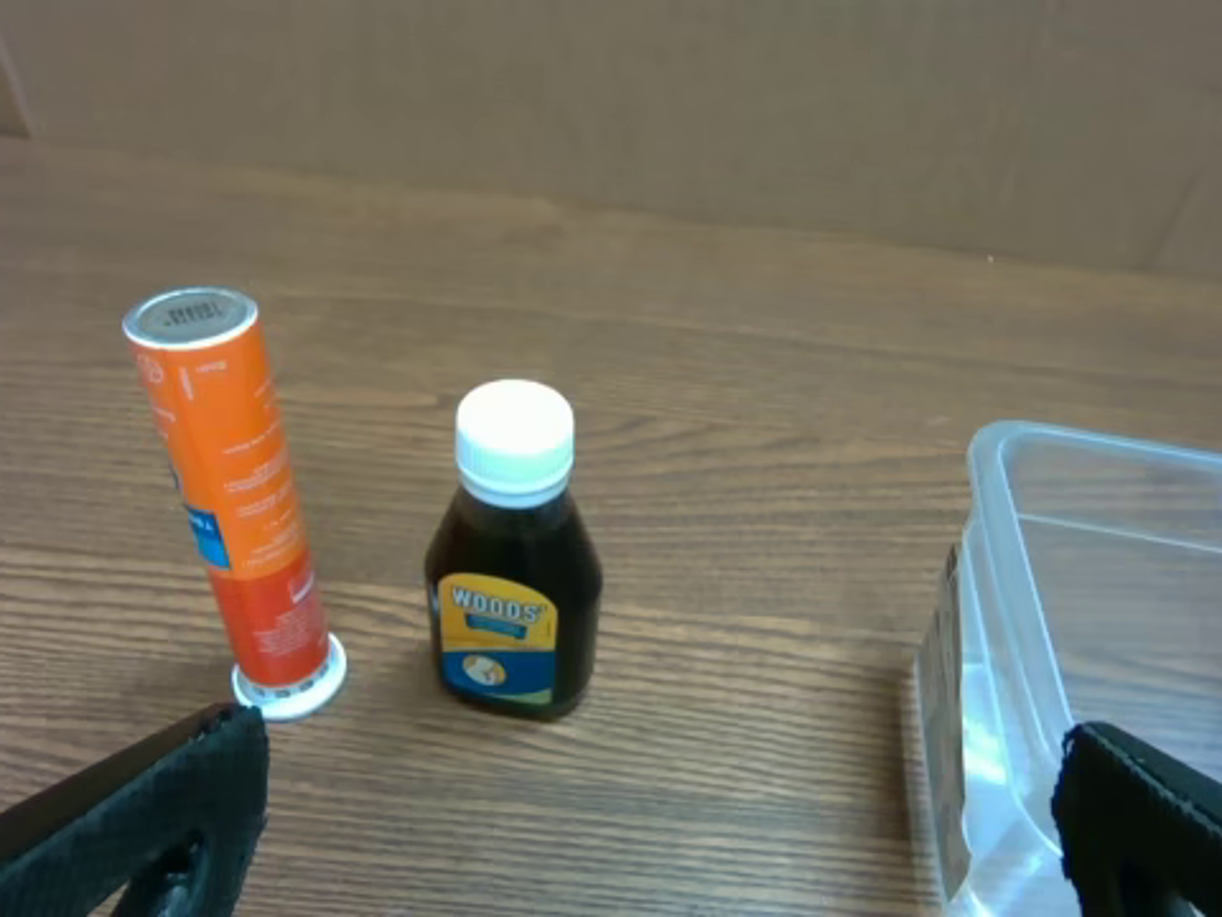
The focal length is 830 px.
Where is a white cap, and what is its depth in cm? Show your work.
Position in the image: (512, 408)
Endpoints: (515, 380), (515, 508)
Apparent size = 508 - 380 = 128 px
True size ≈ 3.3 cm
Distance from the camera = focal length · true size / apparent size = 830 · 3.3 / 128 = 21.4 cm
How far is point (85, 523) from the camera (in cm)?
30.9
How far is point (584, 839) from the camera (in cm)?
24.0
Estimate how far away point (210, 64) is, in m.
0.535
